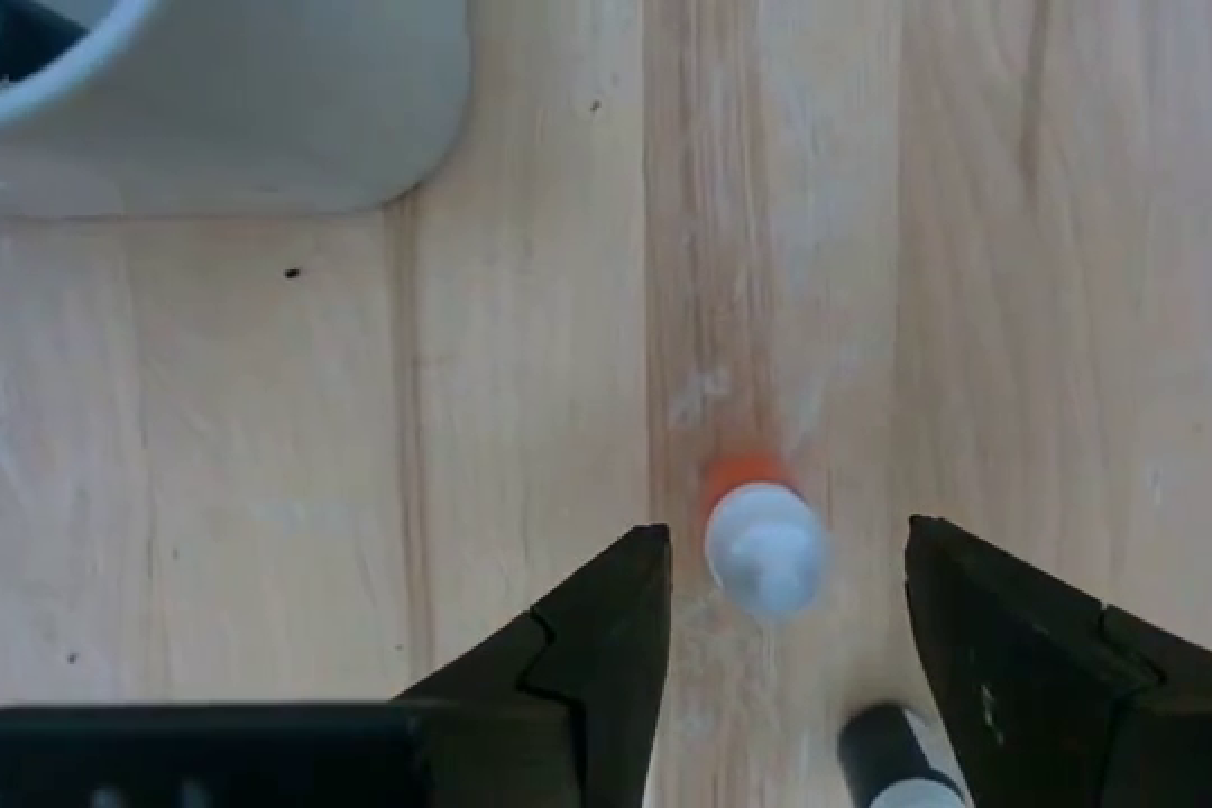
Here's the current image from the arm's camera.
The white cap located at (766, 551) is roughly two centimetres across.
